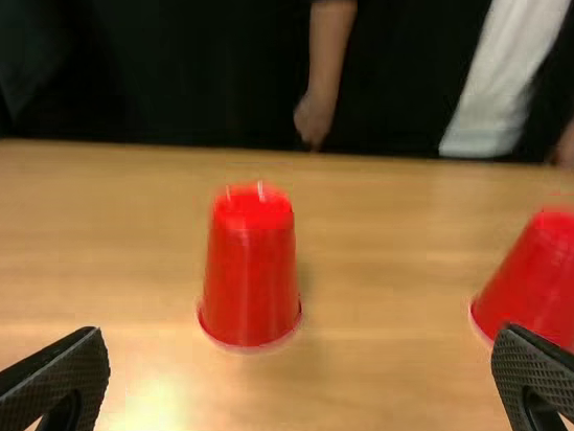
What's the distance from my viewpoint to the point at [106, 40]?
Roughly 25.8 in.

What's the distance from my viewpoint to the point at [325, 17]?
Roughly 24.4 in.

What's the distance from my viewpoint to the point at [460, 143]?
Roughly 27.3 in.

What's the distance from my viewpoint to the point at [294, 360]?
Roughly 13.2 in.

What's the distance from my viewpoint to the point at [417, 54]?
Roughly 24.5 in.

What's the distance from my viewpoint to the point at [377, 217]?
Roughly 20.4 in.

